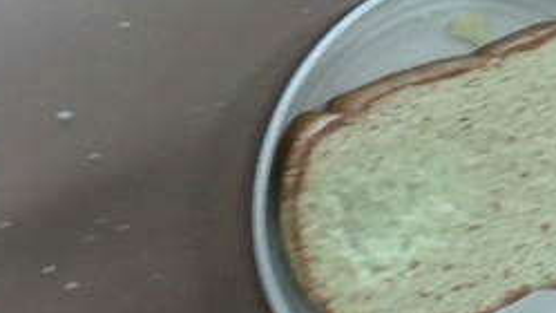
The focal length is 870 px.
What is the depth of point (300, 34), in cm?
36.2
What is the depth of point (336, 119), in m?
0.343
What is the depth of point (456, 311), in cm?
36.4
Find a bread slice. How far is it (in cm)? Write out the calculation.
Position in the image: (443, 191)
Edge pixels: (409, 70), (490, 312)
Size in pixels = √((490 - 409)² + (312 - 70)²) = 255 px
True size ≈ 11.0 cm
Distance from the camera = focal length × true size / size in pixels = 870 × 11.0 / 255 = 37.5 cm
